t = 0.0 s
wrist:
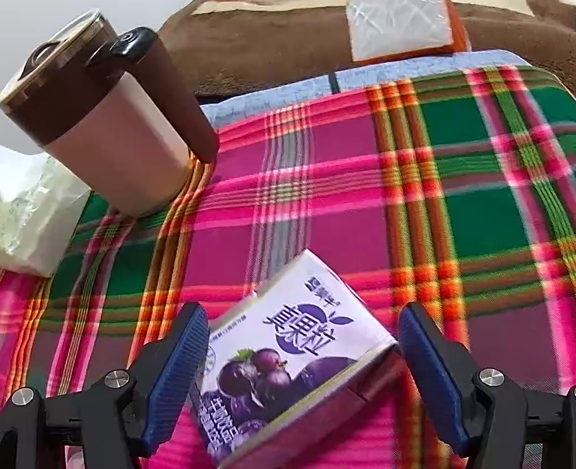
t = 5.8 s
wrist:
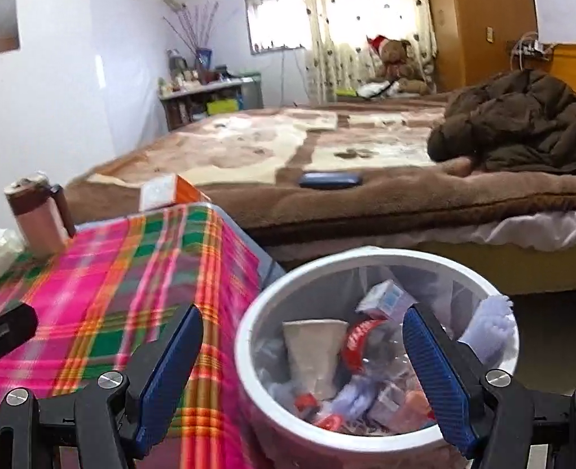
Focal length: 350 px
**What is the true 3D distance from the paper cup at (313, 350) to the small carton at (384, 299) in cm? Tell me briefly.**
roughly 8.3 cm

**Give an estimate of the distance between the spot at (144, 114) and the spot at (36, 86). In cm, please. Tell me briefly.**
They're about 98.8 cm apart.

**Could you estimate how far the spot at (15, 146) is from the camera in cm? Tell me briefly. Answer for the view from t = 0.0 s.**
The camera is 85.7 cm from the spot at (15, 146).

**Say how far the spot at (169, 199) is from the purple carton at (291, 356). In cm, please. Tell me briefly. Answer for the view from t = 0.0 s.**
Roughly 16.1 cm.

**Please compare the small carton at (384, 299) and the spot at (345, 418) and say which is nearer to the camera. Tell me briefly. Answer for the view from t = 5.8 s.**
Pretty sure it's the spot at (345, 418).

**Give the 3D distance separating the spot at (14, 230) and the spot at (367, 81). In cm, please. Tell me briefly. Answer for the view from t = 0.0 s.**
28.9 cm or so.

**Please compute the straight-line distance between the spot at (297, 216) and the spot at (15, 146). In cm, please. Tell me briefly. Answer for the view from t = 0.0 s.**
It comes to 115.9 cm.

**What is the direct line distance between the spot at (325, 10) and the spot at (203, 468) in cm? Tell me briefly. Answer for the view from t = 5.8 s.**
Roughly 278.0 cm in a straight line.

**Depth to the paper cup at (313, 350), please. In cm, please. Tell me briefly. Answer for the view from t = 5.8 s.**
31.7 cm from the camera.

